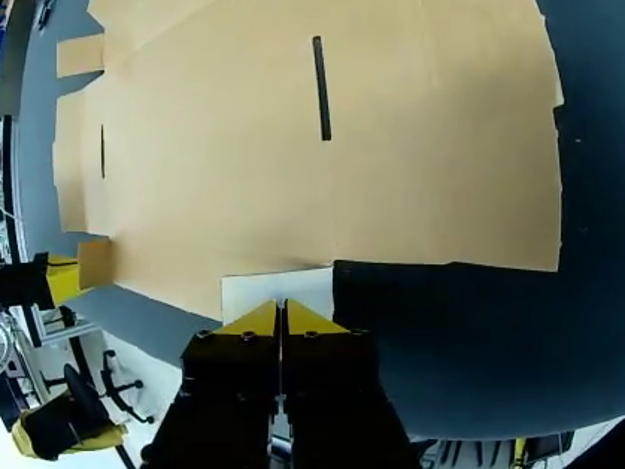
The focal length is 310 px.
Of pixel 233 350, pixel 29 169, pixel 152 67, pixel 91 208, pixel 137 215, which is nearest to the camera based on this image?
pixel 233 350

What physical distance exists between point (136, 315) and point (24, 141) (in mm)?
499

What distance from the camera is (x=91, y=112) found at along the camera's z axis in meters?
0.21

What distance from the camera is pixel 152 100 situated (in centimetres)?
16.6

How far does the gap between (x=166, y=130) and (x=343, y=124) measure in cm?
11.1

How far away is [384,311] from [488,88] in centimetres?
8.9

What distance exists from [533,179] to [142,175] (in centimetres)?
20.8

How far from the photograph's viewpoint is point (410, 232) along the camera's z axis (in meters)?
0.11

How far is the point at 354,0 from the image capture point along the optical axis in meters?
0.10

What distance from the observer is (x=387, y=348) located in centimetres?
12.1

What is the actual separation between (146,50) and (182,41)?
0.04 metres

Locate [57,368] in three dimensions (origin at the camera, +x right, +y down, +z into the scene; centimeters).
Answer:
(-235.9, 140.6, 207.5)

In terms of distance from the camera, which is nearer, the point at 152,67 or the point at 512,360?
the point at 512,360

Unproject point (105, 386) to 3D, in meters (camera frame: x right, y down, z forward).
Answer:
(-1.608, 1.301, 1.925)

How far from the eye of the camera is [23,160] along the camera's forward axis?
0.40 metres

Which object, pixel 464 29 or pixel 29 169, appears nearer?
pixel 464 29

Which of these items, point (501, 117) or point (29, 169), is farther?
point (29, 169)

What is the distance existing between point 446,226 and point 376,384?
5.8 centimetres

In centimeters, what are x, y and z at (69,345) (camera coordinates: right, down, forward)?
(-248.1, 128.8, 243.1)

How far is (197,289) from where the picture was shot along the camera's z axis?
0.547 feet

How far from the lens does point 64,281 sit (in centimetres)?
17.0

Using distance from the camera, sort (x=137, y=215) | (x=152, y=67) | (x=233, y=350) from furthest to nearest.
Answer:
(x=137, y=215)
(x=152, y=67)
(x=233, y=350)

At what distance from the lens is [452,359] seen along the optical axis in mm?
108
